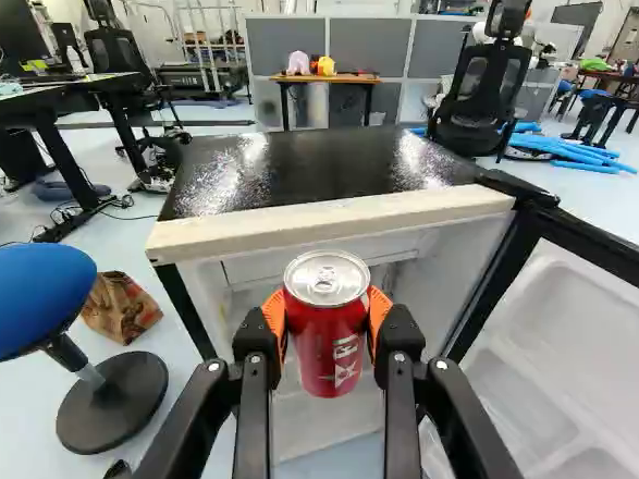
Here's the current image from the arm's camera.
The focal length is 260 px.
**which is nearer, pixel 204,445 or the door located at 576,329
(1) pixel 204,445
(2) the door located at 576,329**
1

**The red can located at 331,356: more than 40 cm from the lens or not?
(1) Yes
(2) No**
2

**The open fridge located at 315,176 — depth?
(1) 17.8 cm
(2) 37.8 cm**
2

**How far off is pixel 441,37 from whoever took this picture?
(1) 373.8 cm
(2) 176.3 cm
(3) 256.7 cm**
3

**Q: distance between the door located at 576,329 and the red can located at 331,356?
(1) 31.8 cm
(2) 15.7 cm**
1

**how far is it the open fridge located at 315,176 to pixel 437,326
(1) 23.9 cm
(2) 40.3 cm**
2

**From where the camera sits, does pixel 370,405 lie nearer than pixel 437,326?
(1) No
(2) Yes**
1

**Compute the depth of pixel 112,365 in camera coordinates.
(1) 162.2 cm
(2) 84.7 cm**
2

